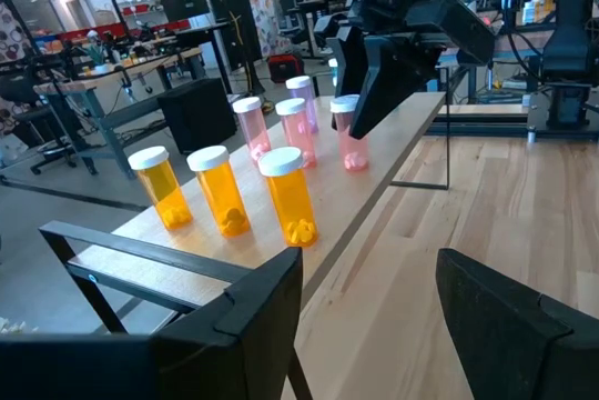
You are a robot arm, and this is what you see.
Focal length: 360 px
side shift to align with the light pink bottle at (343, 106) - Left: 1 cm
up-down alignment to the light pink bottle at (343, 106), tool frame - Up: 3 cm
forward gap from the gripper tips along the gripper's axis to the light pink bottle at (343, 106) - 21 cm
